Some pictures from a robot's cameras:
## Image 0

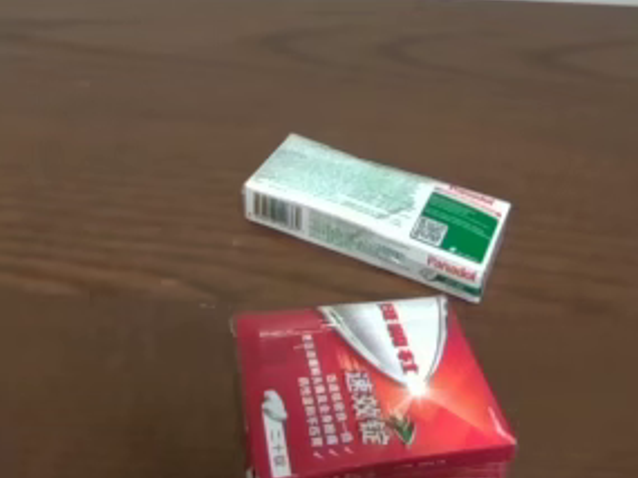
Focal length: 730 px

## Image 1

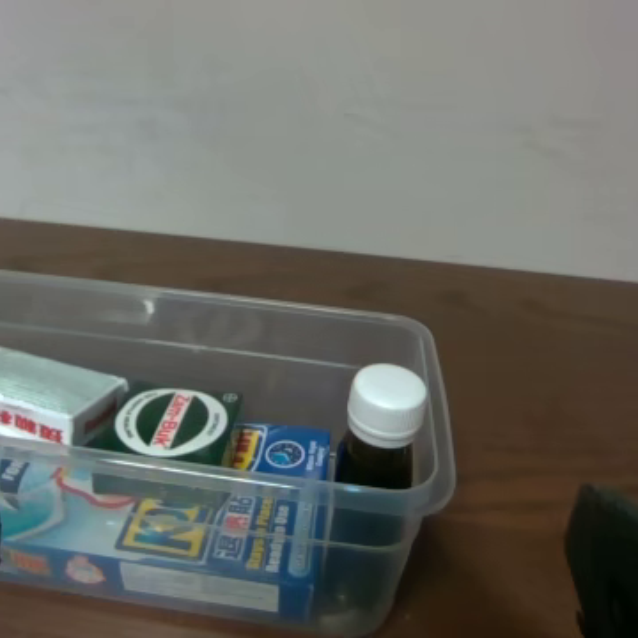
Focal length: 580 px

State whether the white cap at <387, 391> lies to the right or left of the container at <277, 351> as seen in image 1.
Right

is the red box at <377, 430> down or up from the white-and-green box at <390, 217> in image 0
Down

